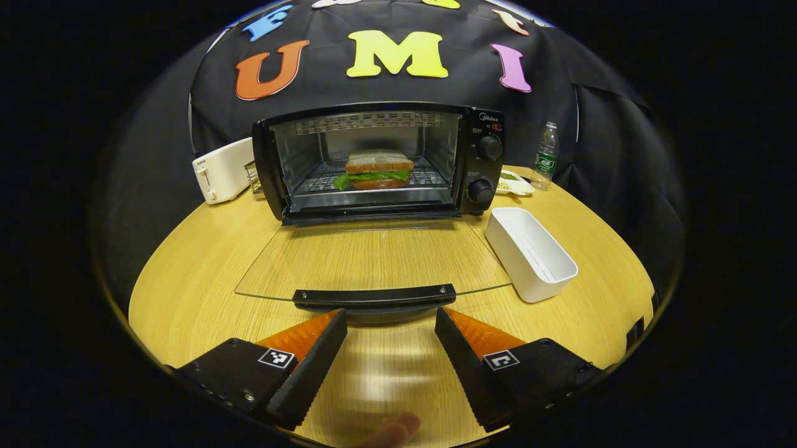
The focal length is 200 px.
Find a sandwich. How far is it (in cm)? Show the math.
Pixel: (377, 167)
Endpoints: (346, 170), (413, 167)
Apparent size = sqrt((413 - 346)^2 + (170 - 167)^2) = 67 px
True size ≈ 9.3 cm
Depth = focal length * true size / apparent size = 200 * 9.3 / 67 = 27.8 cm
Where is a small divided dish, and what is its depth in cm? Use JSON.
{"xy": [538, 263], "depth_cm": 20.5}
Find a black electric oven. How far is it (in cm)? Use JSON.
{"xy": [446, 135], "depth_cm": 24.9}
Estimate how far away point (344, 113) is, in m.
0.180
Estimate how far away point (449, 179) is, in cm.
26.7
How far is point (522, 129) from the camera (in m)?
0.543
